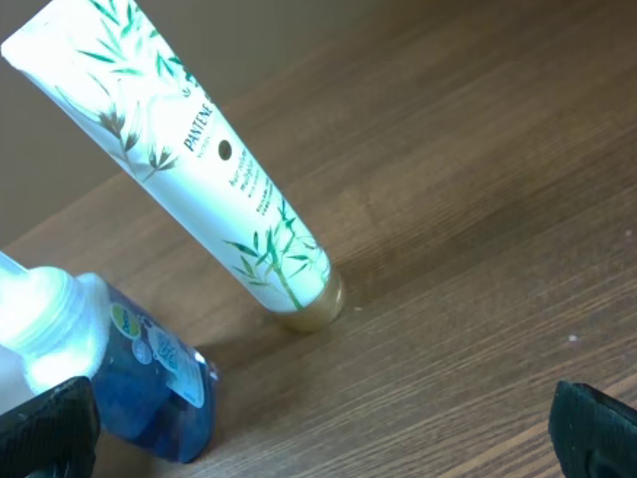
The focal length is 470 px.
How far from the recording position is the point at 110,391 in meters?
0.23

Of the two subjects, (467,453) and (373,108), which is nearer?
(467,453)

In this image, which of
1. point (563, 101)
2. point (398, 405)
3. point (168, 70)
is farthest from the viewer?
point (563, 101)

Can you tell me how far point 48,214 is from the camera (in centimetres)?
63.2

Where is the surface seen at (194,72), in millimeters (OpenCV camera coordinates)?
(-148, -201, 570)

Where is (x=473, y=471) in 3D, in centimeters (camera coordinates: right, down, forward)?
(6.8, 10.2, 20.6)

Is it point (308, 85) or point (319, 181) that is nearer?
point (319, 181)

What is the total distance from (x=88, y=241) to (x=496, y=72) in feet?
1.48

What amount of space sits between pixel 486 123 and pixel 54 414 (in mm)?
336

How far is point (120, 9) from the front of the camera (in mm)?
194

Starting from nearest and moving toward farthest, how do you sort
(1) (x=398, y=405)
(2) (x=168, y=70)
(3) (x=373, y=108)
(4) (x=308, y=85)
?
(2) (x=168, y=70)
(1) (x=398, y=405)
(3) (x=373, y=108)
(4) (x=308, y=85)

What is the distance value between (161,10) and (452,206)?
0.41 metres

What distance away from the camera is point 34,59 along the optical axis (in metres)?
0.16

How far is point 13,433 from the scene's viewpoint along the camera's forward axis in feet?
0.23

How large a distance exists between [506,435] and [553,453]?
0.02 meters

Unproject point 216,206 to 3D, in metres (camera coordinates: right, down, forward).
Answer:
(-0.047, -0.015, 0.223)

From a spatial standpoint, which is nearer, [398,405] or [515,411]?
[515,411]

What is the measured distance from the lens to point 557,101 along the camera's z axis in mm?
325

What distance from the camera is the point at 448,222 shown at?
0.30 m

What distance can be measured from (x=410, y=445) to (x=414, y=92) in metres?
0.30

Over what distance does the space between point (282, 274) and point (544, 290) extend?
138mm

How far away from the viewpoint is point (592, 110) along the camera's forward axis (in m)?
0.30

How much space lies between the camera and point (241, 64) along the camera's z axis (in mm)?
579
